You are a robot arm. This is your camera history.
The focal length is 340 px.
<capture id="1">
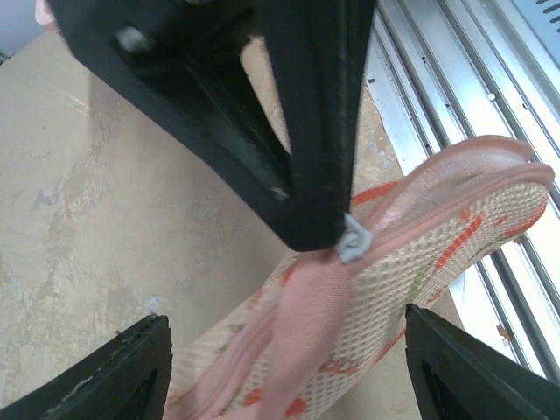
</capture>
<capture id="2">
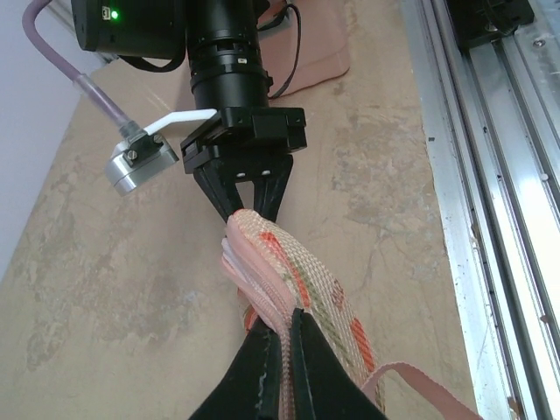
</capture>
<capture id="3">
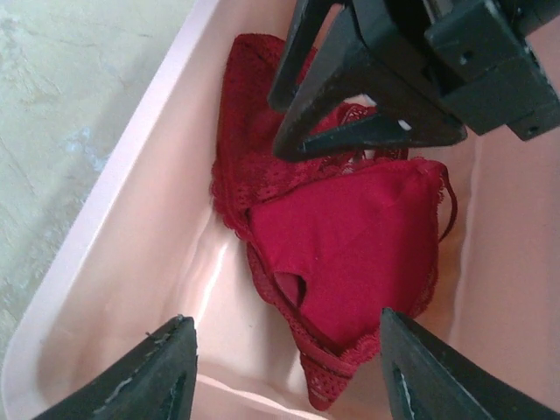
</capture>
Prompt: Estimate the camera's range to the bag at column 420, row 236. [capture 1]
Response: approximately 9.3 cm

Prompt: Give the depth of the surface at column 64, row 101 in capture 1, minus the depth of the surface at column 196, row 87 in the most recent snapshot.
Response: 36.4 cm

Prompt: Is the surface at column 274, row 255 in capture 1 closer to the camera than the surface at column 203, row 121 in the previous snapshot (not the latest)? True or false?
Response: false

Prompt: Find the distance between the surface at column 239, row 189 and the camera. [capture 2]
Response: approximately 42.2 cm

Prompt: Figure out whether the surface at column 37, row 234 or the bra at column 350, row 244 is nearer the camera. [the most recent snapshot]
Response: the bra at column 350, row 244

